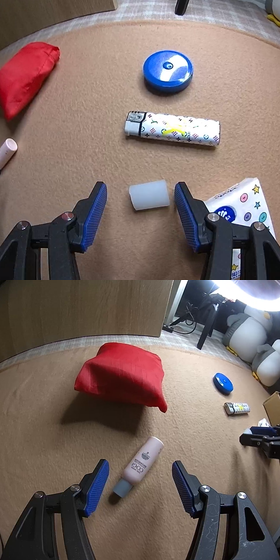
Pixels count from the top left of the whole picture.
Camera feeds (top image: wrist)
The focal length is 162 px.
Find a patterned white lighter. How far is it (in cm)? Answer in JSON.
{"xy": [173, 129], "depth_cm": 13.1}
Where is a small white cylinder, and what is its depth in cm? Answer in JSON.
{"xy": [149, 194], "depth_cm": 12.0}
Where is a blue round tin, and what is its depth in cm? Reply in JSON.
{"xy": [167, 70], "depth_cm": 14.3}
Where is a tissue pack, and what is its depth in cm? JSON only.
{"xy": [244, 213], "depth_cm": 8.9}
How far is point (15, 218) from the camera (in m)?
0.149
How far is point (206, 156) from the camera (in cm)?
13.2
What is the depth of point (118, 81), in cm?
16.5
